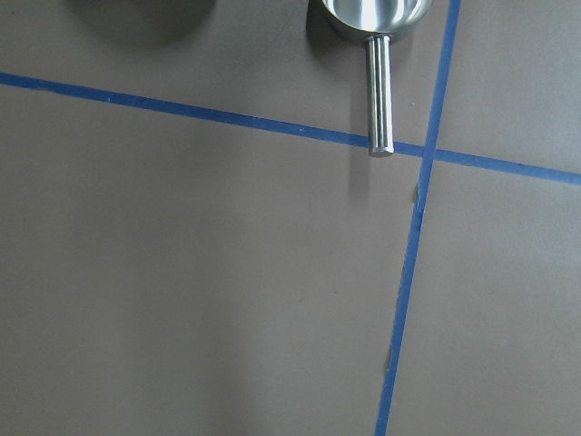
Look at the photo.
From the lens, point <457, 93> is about 15.1 in away.
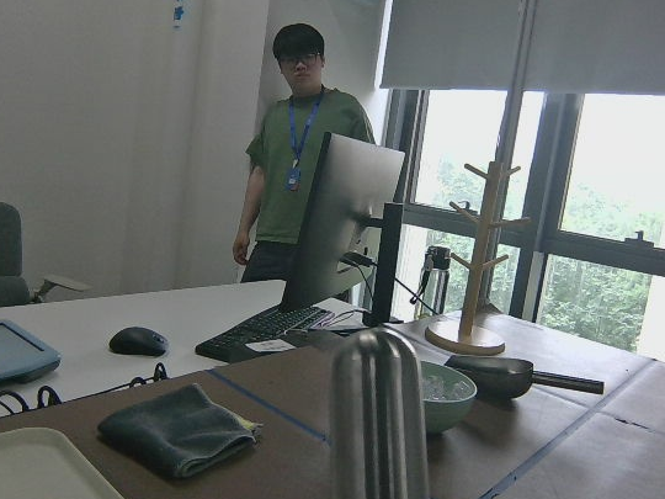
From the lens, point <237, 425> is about 24.3 in away.
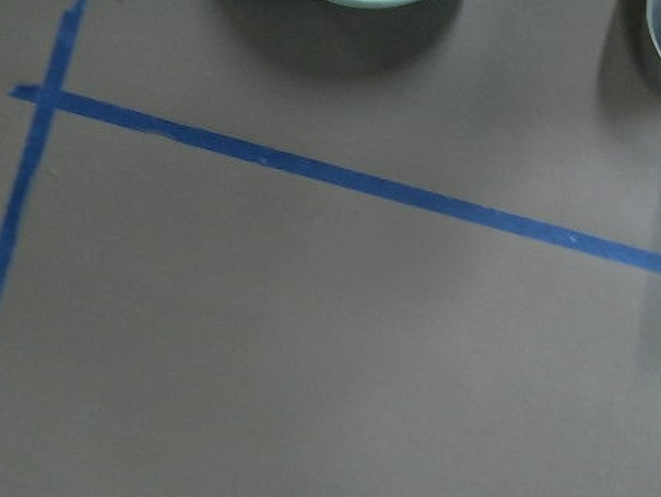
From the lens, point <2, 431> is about 14.1 in away.
